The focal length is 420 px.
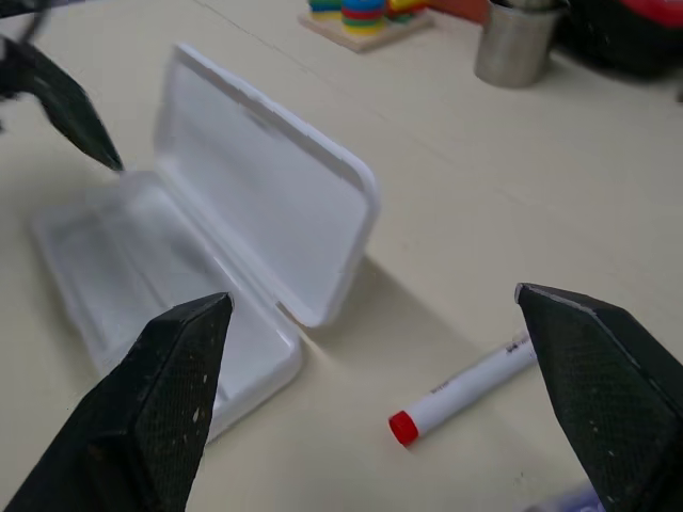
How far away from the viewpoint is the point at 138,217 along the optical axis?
292 millimetres

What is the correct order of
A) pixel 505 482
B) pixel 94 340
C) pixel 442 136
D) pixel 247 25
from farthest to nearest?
pixel 247 25, pixel 442 136, pixel 94 340, pixel 505 482

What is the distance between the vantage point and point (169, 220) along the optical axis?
0.29 metres

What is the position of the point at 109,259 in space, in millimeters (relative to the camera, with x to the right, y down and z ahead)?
(-144, 3, 265)

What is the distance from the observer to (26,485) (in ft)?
0.17

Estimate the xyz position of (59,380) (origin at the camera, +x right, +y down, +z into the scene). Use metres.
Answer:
(-0.142, 0.064, 0.212)

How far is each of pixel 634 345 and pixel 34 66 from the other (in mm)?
258

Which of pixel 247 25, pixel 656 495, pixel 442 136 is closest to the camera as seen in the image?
pixel 656 495

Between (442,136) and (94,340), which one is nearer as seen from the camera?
(94,340)

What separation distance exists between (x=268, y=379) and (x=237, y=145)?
5.13 inches

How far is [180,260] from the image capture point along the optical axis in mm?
264

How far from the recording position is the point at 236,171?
0.25 m

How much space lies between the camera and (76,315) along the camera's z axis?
23.8 centimetres

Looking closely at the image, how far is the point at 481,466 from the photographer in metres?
0.19

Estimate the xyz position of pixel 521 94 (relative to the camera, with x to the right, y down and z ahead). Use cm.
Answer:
(18.7, -16.3, 42.1)

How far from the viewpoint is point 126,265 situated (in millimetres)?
262

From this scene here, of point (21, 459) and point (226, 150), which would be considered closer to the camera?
point (21, 459)

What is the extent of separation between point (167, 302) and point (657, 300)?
0.30 metres

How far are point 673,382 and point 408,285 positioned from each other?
0.635ft

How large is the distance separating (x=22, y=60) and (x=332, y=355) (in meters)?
0.21

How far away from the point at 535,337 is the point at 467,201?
0.23 m

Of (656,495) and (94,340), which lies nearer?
(656,495)

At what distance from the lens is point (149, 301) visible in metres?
0.24
